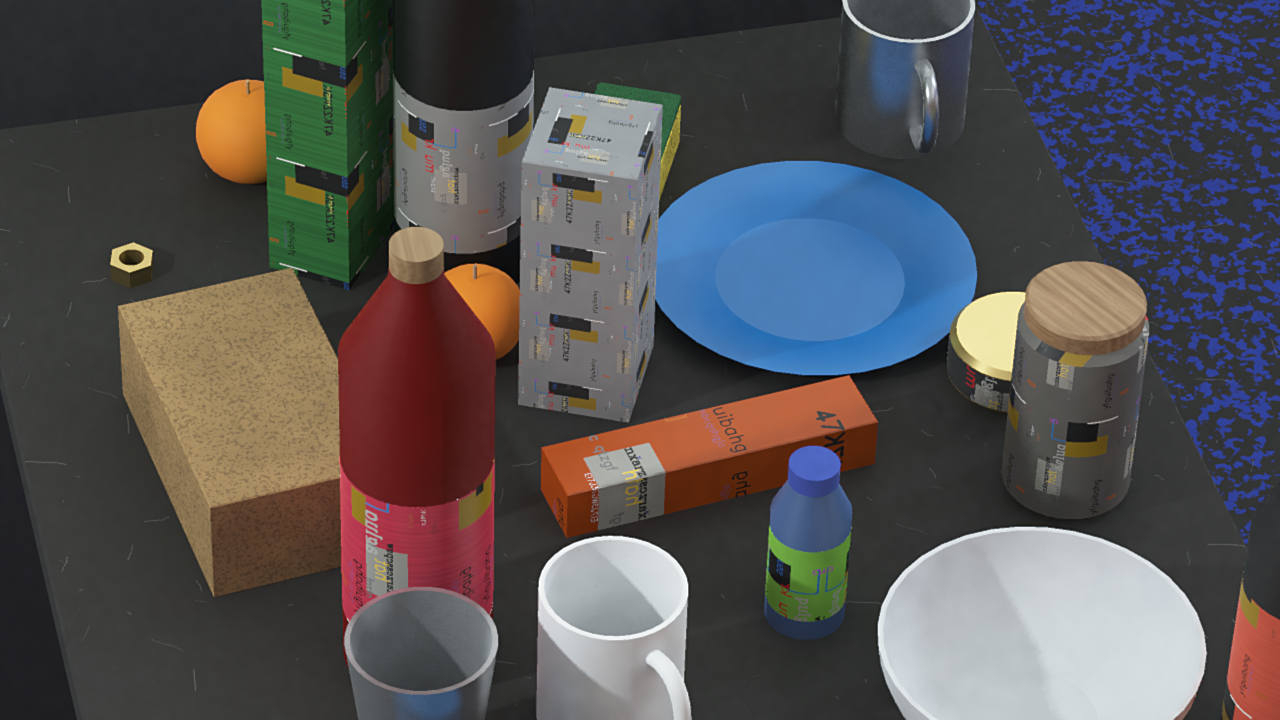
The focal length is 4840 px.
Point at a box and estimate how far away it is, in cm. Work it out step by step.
Position in the image: (702, 455)
Opposite edges: (544, 495), (873, 416)
Size in the image = sqrt((873 - 544)^2 + (495 - 416)^2) = 338 px
True size: about 20.8 cm
Distance = focal length * true size / size in the image = 4840 * 20.8 / 338 = 297.8 cm
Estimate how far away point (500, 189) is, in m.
3.045
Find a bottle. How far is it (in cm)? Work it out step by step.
Position in the image: (416, 435)
Opposite edges: (340, 447), (494, 447)
Size in the image = 494 - 340 = 154 px
True size: about 8.7 cm
Distance = focal length * true size / size in the image = 4840 * 8.7 / 154 = 273.4 cm
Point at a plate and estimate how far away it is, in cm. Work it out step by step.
Position in the image: (812, 267)
Opposite edges: (656, 268), (975, 268)
Size in the image = 975 - 656 = 319 px
True size: about 20.5 cm
Distance = focal length * true size / size in the image = 4840 * 20.5 / 319 = 311.0 cm
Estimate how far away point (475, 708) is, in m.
2.711
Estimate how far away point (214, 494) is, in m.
2.846
